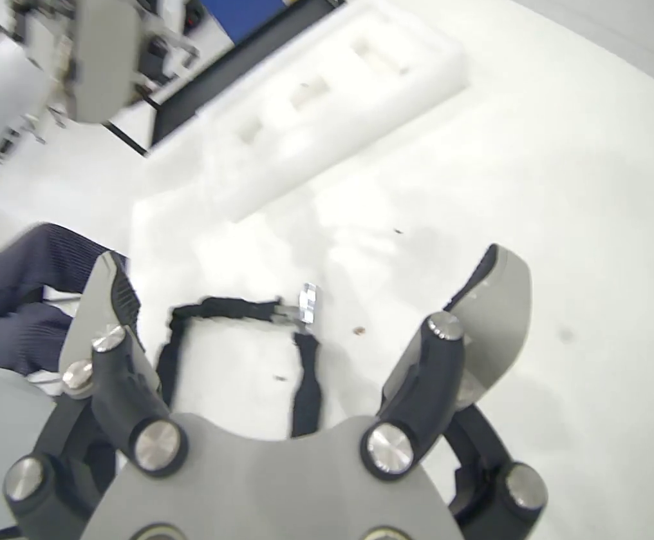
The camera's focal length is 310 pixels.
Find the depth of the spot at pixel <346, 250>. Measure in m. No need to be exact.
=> Maybe 0.30 metres.
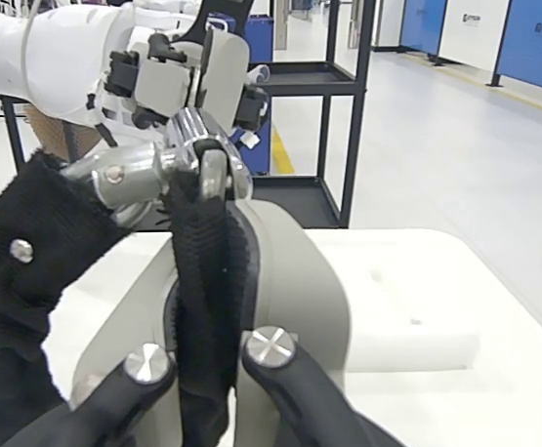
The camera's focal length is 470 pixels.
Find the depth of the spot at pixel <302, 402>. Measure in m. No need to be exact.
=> Maybe 0.08 metres.
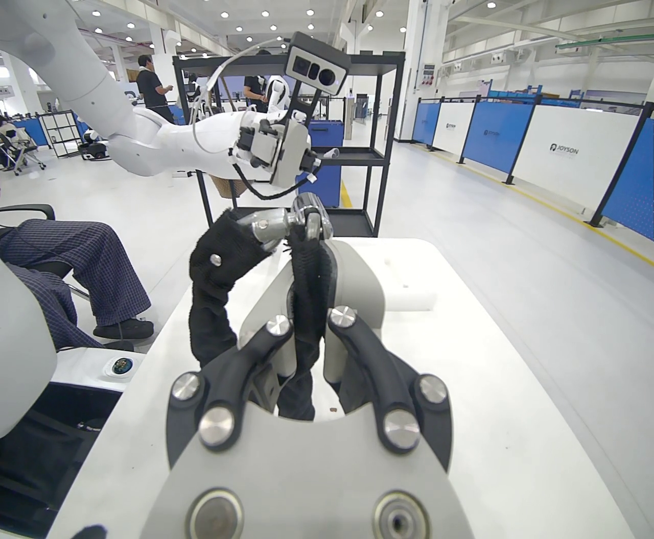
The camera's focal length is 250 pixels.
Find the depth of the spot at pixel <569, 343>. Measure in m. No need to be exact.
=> Maybe 1.11 metres.
